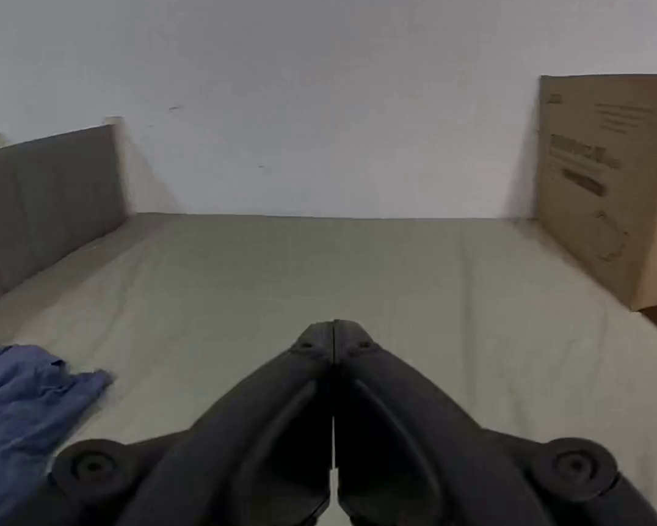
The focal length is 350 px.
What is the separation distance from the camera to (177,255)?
35.18 inches

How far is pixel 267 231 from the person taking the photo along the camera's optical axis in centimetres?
104.1

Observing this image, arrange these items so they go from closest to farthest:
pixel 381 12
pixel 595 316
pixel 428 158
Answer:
pixel 595 316 < pixel 381 12 < pixel 428 158

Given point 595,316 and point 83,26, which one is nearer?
point 595,316

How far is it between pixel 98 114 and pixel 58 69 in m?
0.31

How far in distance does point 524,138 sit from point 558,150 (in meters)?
0.15

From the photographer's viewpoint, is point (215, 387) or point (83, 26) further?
point (83, 26)

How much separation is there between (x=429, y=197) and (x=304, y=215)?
422 millimetres

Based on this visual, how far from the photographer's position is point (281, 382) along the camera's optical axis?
84mm

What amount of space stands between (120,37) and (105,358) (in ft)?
3.61

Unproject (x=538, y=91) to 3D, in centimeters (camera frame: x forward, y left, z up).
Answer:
(90.2, -70.2, 52.4)

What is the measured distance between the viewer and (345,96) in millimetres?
974

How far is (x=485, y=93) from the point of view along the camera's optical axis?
927 millimetres

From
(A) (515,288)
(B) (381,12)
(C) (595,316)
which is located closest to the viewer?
(C) (595,316)

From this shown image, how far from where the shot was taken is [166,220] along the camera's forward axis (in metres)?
1.15

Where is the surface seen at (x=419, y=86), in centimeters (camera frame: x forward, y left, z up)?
(94.0, -28.4, 53.1)

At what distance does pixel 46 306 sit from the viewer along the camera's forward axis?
0.62 meters

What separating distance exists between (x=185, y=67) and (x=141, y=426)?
1.05 metres

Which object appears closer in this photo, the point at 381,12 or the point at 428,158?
the point at 381,12

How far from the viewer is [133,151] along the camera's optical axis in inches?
43.88

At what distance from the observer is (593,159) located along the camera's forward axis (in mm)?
680

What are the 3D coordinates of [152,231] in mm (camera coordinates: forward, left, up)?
(1048, 578, 83)

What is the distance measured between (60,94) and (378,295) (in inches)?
56.51
